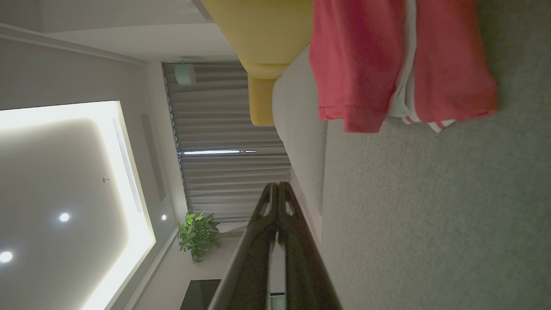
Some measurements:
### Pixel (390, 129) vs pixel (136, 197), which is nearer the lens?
Pixel (390, 129).

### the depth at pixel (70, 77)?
1.97 metres.

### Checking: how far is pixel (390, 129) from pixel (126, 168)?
3.55 metres.

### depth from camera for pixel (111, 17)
1.46 metres.

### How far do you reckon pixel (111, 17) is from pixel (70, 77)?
0.99 metres.

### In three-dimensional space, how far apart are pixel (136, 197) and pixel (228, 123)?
1.82 metres.

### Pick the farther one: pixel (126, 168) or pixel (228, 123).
Pixel (228, 123).

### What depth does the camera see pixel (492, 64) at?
0.10 metres.

